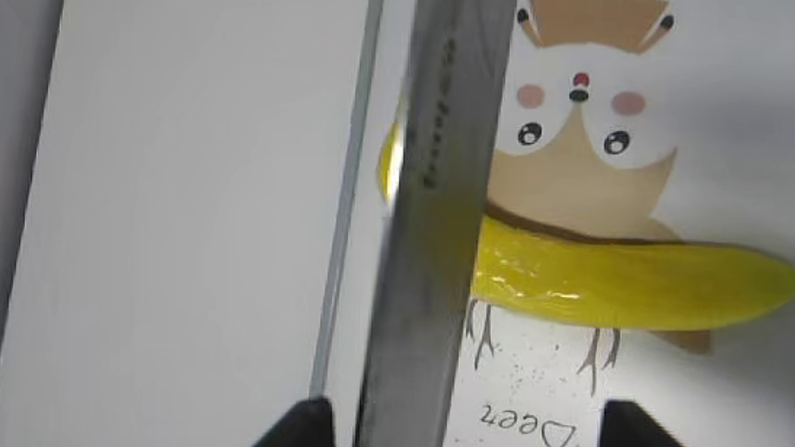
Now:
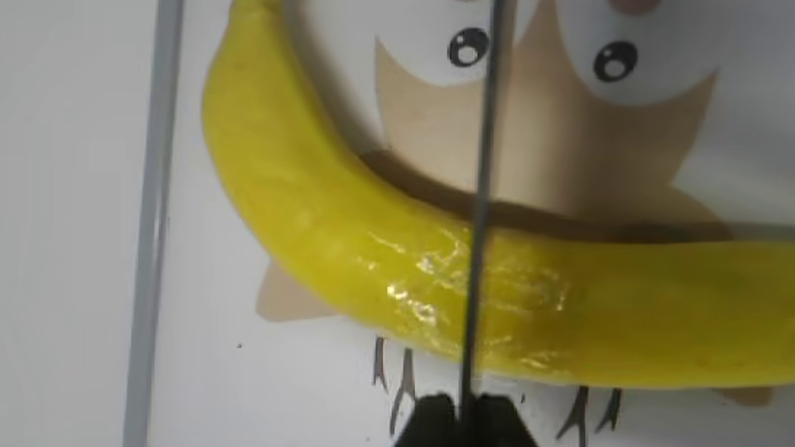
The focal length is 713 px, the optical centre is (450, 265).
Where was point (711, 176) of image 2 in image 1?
[673, 211]
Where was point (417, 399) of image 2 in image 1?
[492, 346]
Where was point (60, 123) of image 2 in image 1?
[288, 176]
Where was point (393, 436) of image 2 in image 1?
[477, 370]
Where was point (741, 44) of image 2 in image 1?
[692, 133]
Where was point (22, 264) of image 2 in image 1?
[258, 261]
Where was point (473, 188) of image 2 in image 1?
[531, 216]
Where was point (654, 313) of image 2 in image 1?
[624, 282]
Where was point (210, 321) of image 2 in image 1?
[369, 296]
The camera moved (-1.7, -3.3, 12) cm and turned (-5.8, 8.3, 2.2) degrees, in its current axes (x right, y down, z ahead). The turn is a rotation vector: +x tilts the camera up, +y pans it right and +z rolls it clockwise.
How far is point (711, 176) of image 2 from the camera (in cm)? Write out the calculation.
Same point in image 1: (673, 211)
Lens distortion: small
Corrected for the turn = (673, 211) rotated by (5.8, -8.3, -2.2) degrees = (562, 134)
Disparity in x = 562 - 711 = -149 px
Pixels from centre = 562 - 450 = 112 px
Depth = (focal length × move right - pixels from centre × move ahead) / disparity = (713 × (-1.7) - 112 × 12) / (-149) = (-1212.1 - 1344) / (-149) = -2556.1 / (-149) = 17.2 cm
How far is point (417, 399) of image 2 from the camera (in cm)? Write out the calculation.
Same point in image 1: (492, 346)
Lens distortion: small
Corrected for the turn = (492, 346) rotated by (5.8, -8.3, -2.2) degrees = (390, 274)
Disparity in y = 274 - 399 = -125 px
Pixels from centre = 274 - 265 = 9 px
Depth = (focal length × move down - pixels from centre × move ahead) / disparity = (713 × (-3.3) - 9 × 12) / (-125) = (-2352.9 - 108) / (-125) = -2460.9 / (-125) = 19.7 cm
